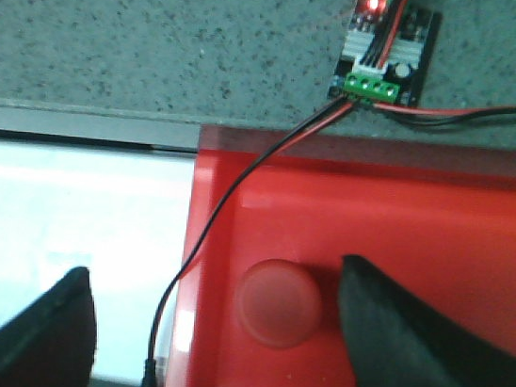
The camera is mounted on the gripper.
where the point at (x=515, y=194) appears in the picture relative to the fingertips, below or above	above
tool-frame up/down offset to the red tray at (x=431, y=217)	down: 4.7 cm
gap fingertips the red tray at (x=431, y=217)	19.4 cm
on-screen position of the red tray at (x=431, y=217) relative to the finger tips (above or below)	above
